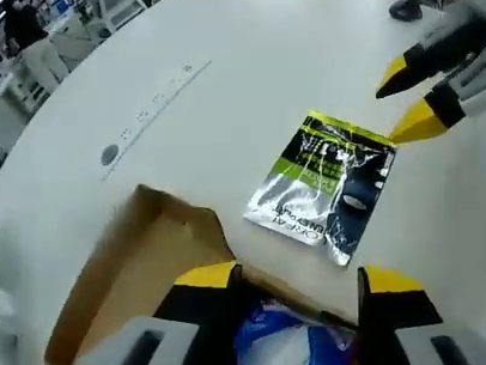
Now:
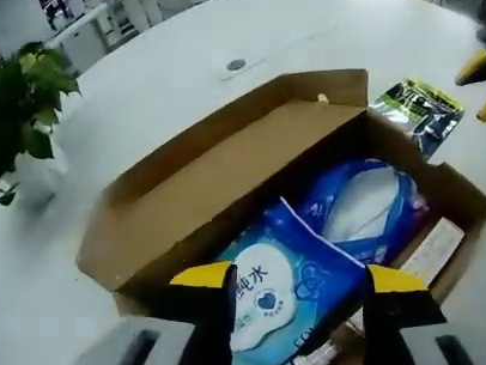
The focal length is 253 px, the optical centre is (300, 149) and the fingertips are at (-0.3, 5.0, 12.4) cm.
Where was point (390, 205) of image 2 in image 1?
[306, 363]
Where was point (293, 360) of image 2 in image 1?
out of view
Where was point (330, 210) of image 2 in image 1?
out of view
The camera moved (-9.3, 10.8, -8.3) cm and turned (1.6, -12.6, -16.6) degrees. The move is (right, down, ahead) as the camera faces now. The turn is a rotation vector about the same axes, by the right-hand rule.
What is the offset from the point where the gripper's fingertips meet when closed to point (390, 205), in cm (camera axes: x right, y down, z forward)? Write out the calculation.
Same point in image 1: (306, 363)
Lens distortion: too large to triangulate
Depth by eye ~ 21.2 cm
Right of the camera ~ 8.0 cm
Down from the camera ~ 4.9 cm
Offset = (right, down, depth) - fingertips = (8.0, 4.9, 21.2) - (-0.3, 5.0, 12.4) = (8.3, -0.1, 8.8) cm
Would the fingertips close on that exact spot? no
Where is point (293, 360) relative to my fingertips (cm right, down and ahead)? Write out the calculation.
Same point in image 1: out of view, so can't triangulate
Depth by eye ~ 15.4 cm
Right of the camera ~ -0.6 cm
Down from the camera ~ 17.3 cm
Offset = (right, down, depth) - fingertips = (-0.6, 17.3, 15.4) - (-0.3, 5.0, 12.4) = (-0.3, 12.3, 3.0) cm
Would the fingertips close on that exact spot? no
